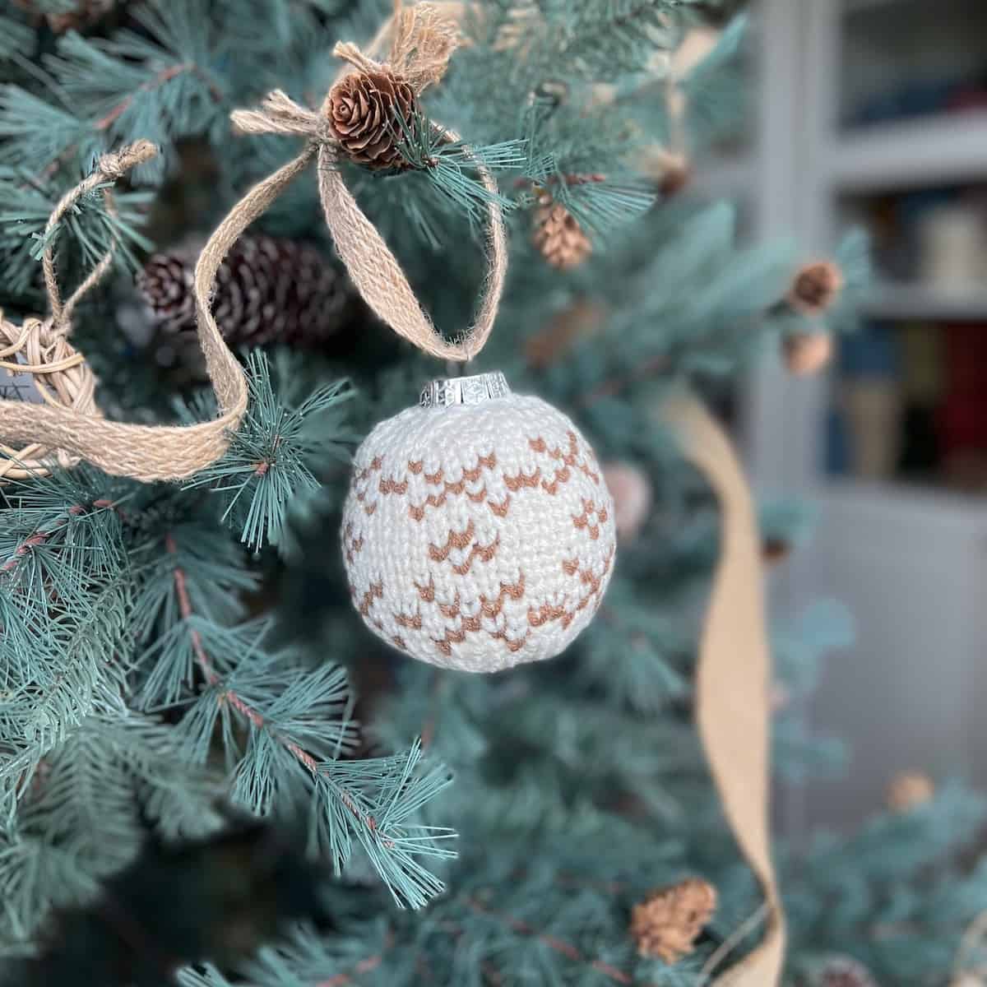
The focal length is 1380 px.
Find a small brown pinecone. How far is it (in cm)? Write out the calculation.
Position in the image: (252, 293)
Opposite edges: (137, 287), (354, 295)
Span in the image = sqrt((354 - 137)^2 + (295 - 287)^2) = 217 px
Physical span: about 6.9 cm
Depth = focal length * physical span / span in the image = 1380 * 6.9 / 217 = 43.9 cm
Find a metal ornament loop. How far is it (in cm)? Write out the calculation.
Position in the image: (464, 390)
Opposite edges: (419, 399), (507, 384)
Span in the image = sqrt((507 - 419)^2 + (399 - 384)^2) = 89 px
Physical span: about 2.4 cm
Depth = focal length * physical span / span in the image = 1380 * 2.4 / 89 = 37.2 cm
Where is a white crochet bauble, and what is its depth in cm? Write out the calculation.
Position in the image: (479, 531)
Opposite edges: (473, 380), (484, 670)
Span in the image = sqrt((484 - 473)^2 + (670 - 380)^2) = 290 px
Physical span: about 7.7 cm
Depth = focal length * physical span / span in the image = 1380 * 7.7 / 290 = 36.6 cm
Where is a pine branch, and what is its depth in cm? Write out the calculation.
Position in the image: (326, 779)
Opposite edges: (166, 551), (441, 885)
Span in the image = sqrt((441 - 166)^2 + (885 - 551)^2) = 433 px
Physical span: about 12.0 cm
Depth = focal length * physical span / span in the image = 1380 * 12.0 / 433 = 38.2 cm
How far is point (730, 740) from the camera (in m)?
0.504
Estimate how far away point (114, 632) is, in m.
0.382
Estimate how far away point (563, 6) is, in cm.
42.9
